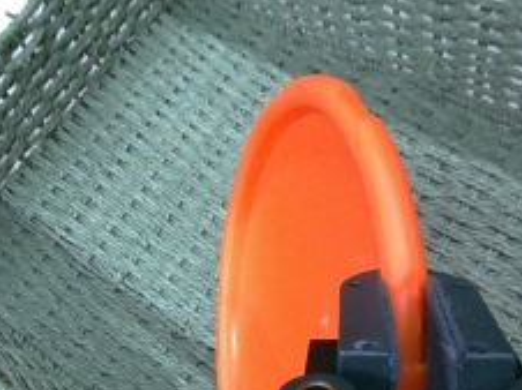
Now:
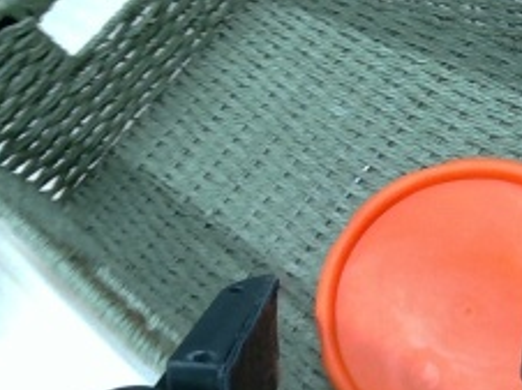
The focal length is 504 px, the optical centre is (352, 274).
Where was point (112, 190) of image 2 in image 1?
[1, 244]
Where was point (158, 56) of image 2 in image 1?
[48, 88]
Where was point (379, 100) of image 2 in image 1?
hidden
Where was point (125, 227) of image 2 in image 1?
[20, 289]
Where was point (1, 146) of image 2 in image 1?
out of view
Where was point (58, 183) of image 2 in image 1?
out of view
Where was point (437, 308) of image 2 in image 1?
out of view
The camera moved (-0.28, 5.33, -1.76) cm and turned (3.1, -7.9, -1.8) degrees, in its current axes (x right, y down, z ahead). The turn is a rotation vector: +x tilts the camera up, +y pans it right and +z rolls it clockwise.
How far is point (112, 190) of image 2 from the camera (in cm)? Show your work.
Match in image 1: (1, 244)
Lens distortion: small
With the camera's turn undone = (1, 244) rotated by (-3.1, 7.9, 1.8) degrees = (97, 264)
Disparity in y = 264 - 190 = 74 px
Pixels from centre = 264 - 274 = -10 px
Depth = (focal length · move down - pixels from centre · move ahead) / disparity = (504 · 5.33 - (-10) · (-1.76)) / 74 = (2686.32 - 17.6) / 74 = 2668.72 / 74 = 36.1 cm
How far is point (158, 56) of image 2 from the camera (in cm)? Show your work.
Match in image 1: (48, 88)
Lens distortion: small
With the camera's turn undone = (48, 88) rotated by (-3.1, 7.9, 1.8) degrees = (145, 122)
Disparity in y = 122 - 56 = 66 px
Pixels from centre = 122 - 274 = -152 px
Depth = (focal length · move down - pixels from centre · move ahead) / disparity = (504 · 5.33 - (-152) · (-1.76)) / 66 = (2686.32 - 267.52) / 66 = 2418.8 / 66 = 36.6 cm
